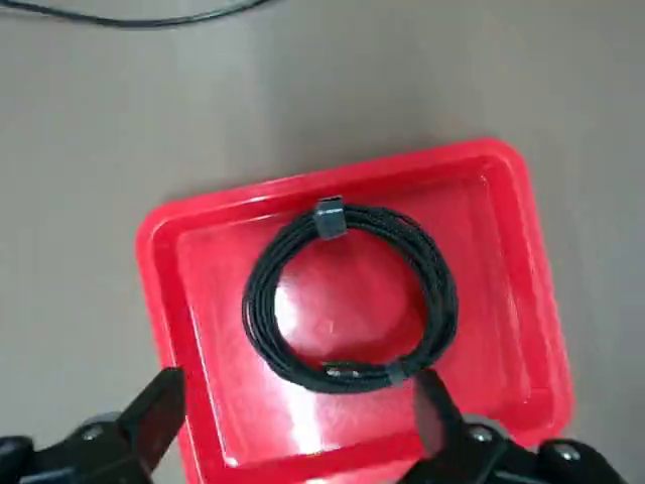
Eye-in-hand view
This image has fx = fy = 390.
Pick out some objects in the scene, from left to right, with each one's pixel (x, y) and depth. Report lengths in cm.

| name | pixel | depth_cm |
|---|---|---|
| red plastic tray | [350, 296] | 35.5 |
| coiled black cable | [399, 231] | 32.6 |

